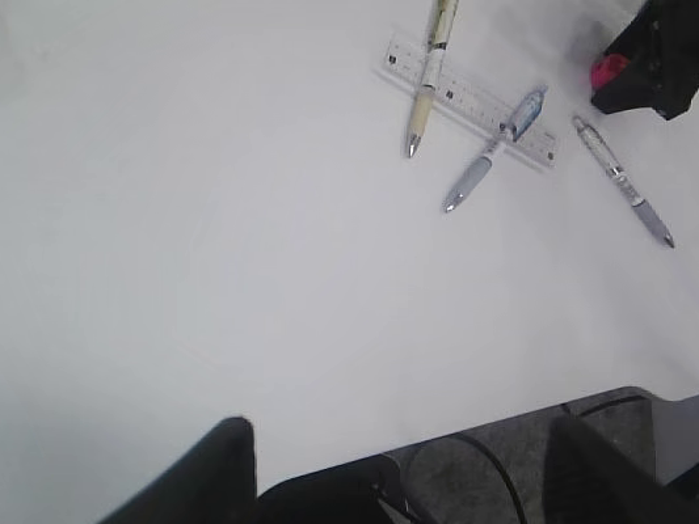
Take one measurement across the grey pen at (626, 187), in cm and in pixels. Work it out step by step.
True span ≈ 15.1 cm
Edge pixels: (575, 115), (670, 247)
Apparent span = √((670 - 575)² + (247 - 115)²) = 163 px
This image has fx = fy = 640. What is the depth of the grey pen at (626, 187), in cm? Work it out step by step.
Depth = focal length · true span / apparent span = 640 · 15.1 / 163 = 59.3 cm
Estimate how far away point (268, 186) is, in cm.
41.5
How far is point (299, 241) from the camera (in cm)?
42.1
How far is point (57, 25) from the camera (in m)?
0.364
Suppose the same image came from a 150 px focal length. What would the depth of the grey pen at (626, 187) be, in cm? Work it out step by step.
Depth = focal length · true span / apparent span = 150 · 15.1 / 163 = 13.9 cm
